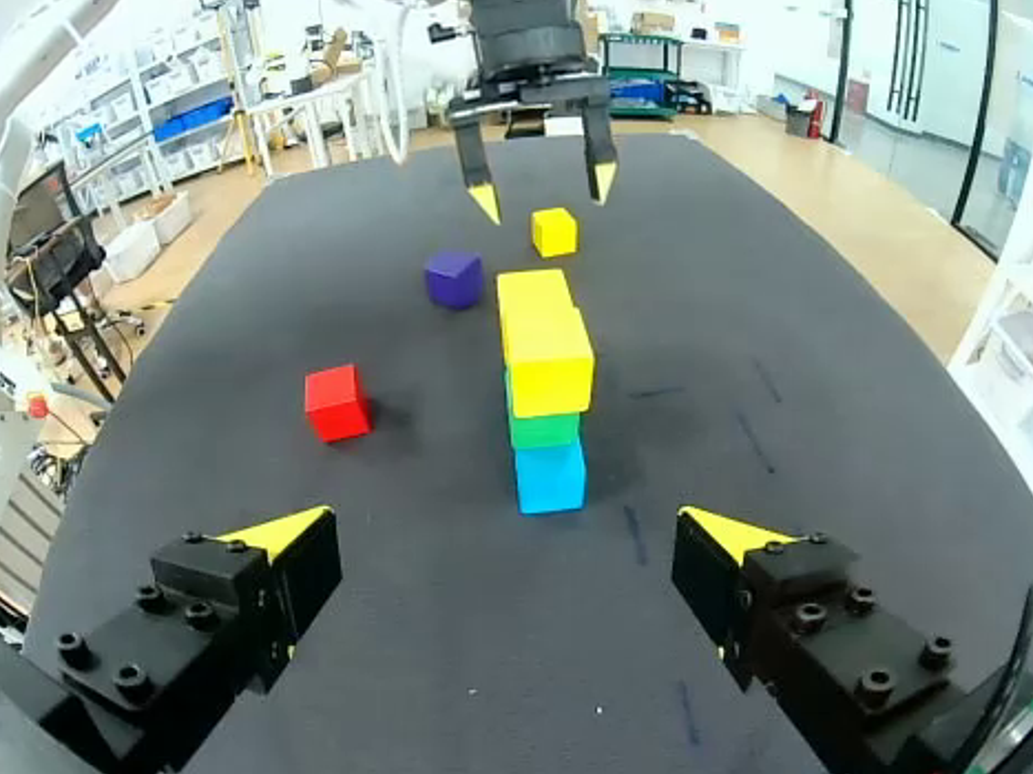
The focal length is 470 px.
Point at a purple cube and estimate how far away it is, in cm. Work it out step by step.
Pixel: (454, 279)
Opposite edges: (454, 250), (454, 310)
Span in the image = 310 - 250 = 60 px
Actual span ~ 4.5 cm
Distance from the camera = focal length * actual span / span in the image = 470 * 4.5 / 60 = 35.2 cm
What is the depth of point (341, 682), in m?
0.151
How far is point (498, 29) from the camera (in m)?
0.260
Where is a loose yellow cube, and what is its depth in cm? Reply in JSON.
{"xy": [554, 233], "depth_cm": 38.2}
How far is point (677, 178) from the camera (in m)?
0.526
